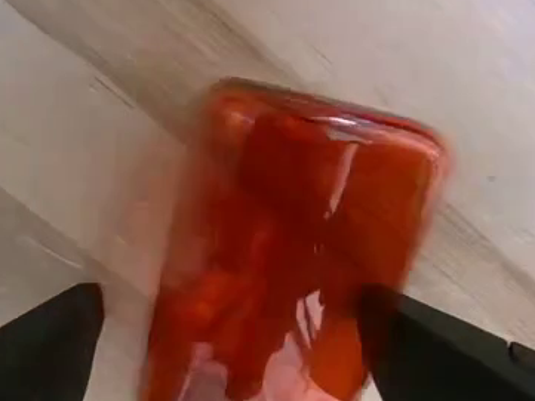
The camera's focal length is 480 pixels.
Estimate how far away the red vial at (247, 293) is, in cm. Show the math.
Physical size ≈ 4.0 cm
Edges: (162, 274), (360, 320)
Size in the image = √((360 - 162)² + (320 - 274)²) = 203 px
Depth = focal length · physical size / size in the image = 480 · 4.0 / 203 = 9.5 cm
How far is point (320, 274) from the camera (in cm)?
9.1
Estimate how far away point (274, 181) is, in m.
0.086
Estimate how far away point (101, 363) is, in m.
0.108
